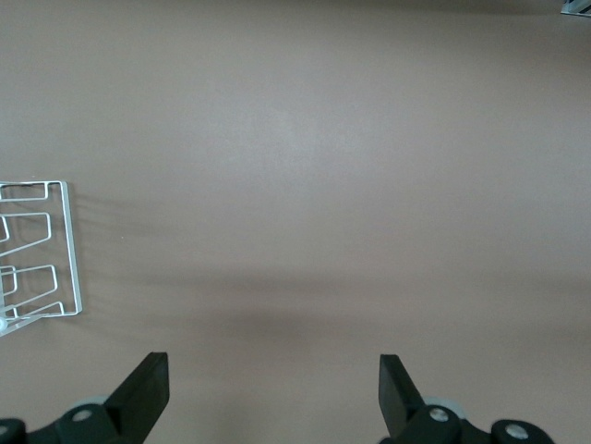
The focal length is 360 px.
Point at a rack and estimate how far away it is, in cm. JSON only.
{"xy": [37, 251], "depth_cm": 60.3}
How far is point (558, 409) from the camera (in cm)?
65.6
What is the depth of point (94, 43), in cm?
57.4
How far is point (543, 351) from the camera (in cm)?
64.4
